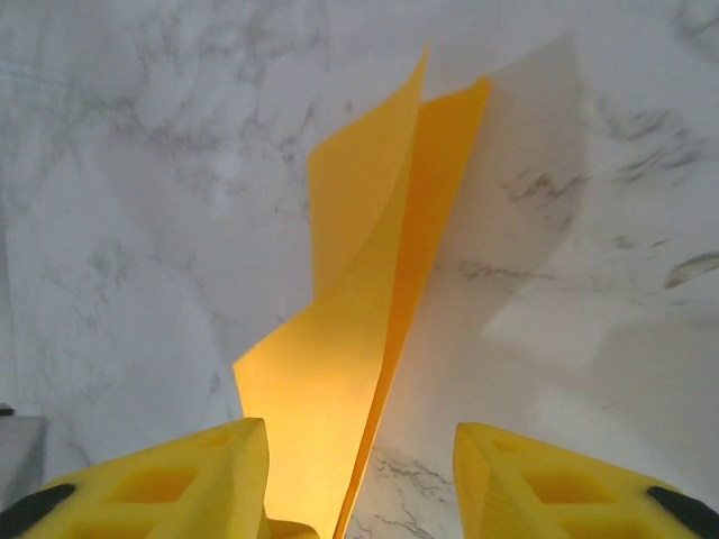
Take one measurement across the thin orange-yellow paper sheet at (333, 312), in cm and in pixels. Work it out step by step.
Actual span ≈ 17.0 cm
Endpoints: (267, 515), (414, 70)
Span in the image = √((414 − 267)² + (515 − 70)²) = 469 px
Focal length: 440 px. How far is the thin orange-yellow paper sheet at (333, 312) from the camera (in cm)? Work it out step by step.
Distance from the camera = focal length × actual span ÷ span in the image = 440 × 17.0 ÷ 469 = 15.9 cm
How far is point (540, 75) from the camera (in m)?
0.127
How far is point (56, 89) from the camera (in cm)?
40.2
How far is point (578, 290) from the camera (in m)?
0.123
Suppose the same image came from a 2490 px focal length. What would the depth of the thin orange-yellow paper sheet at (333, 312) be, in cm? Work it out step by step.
Distance from the camera = focal length × actual span ÷ span in the image = 2490 × 17.0 ÷ 469 = 90.3 cm
